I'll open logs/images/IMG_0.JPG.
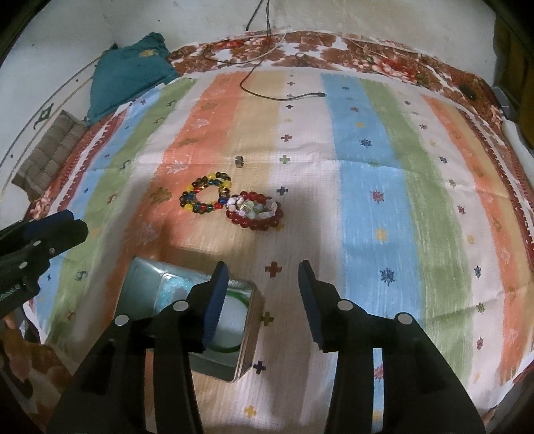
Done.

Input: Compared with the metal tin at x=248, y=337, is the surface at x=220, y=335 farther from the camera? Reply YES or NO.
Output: YES
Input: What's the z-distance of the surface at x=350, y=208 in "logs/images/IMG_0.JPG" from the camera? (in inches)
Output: 10.3 inches
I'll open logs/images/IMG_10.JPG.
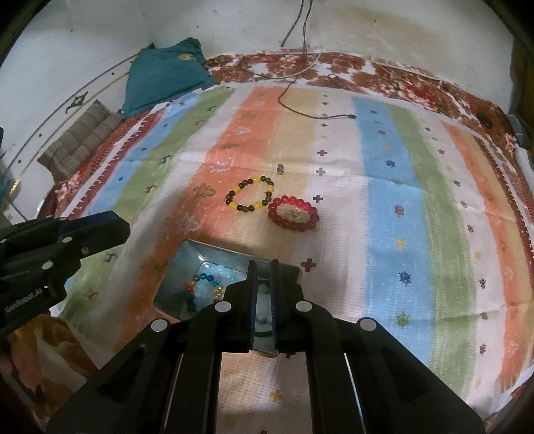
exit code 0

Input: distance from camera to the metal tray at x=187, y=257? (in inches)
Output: 9.2 inches
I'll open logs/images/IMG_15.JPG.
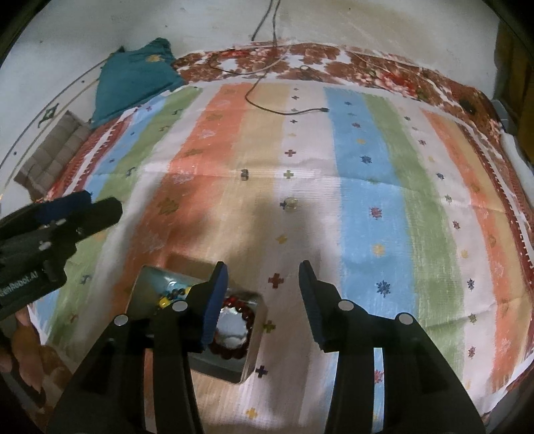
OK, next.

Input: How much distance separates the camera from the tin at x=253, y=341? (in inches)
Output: 6.6 inches
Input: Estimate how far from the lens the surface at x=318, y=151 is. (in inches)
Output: 14.1 inches
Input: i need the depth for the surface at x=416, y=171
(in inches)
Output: 12.7 inches
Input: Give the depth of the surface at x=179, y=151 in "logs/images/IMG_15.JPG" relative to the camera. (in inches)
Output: 15.3 inches
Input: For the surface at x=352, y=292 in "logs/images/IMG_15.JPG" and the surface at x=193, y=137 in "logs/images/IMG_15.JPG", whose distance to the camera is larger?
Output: The surface at x=193, y=137 in "logs/images/IMG_15.JPG"
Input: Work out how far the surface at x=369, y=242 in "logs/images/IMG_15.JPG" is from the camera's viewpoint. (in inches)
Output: 10.2 inches
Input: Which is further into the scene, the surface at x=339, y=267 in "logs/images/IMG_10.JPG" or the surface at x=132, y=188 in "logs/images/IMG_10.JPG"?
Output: The surface at x=132, y=188 in "logs/images/IMG_10.JPG"
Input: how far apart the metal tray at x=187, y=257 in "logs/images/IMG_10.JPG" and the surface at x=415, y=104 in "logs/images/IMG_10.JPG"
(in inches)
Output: 32.8 inches
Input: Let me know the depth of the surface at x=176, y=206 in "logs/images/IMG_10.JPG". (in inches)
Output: 13.1 inches
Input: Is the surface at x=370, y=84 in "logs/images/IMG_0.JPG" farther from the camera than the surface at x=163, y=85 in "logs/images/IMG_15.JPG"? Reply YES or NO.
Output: NO
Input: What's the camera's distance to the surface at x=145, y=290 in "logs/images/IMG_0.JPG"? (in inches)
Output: 7.9 inches
